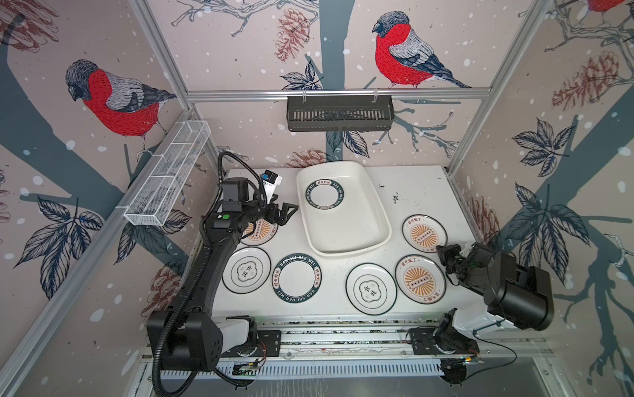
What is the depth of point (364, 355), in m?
0.734
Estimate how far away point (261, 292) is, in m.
0.853
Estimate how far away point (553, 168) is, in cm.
68.6
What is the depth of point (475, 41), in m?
0.826
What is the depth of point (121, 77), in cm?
68.0
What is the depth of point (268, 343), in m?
0.745
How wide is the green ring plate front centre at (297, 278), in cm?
17.5
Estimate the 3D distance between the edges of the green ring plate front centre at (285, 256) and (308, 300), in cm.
18.0
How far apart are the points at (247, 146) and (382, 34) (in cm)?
73.7
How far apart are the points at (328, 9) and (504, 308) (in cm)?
92.5
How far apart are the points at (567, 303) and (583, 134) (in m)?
0.453
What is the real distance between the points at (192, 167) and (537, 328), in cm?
98.2
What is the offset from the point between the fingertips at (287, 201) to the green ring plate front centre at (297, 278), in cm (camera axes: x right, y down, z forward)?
2.1, 28.5, 9.0
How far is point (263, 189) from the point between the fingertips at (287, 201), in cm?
14.4
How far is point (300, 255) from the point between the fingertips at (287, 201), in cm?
25.7
